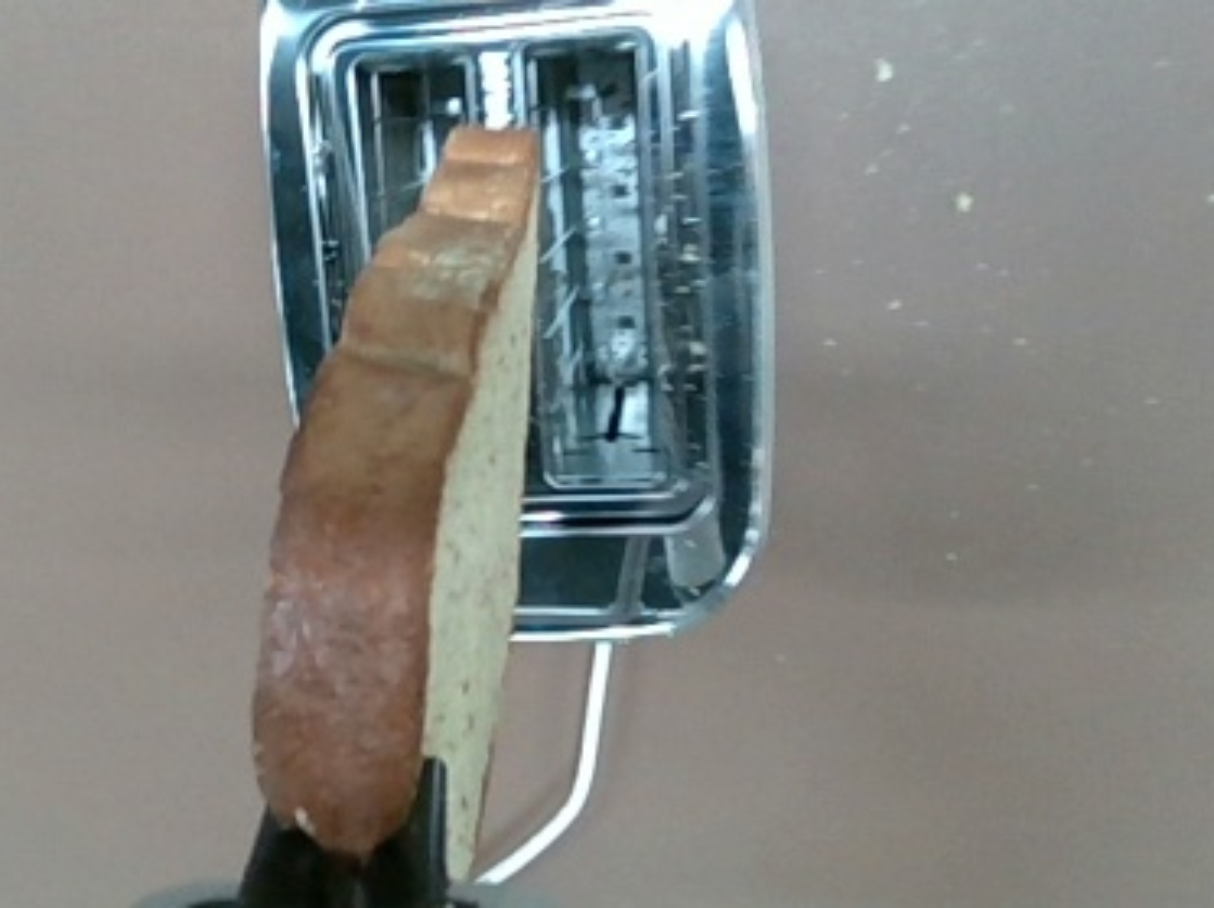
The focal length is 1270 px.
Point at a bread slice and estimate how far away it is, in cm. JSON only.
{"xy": [405, 502], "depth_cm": 12.5}
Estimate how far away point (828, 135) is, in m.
0.54
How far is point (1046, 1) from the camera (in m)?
0.51
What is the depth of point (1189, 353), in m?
0.53
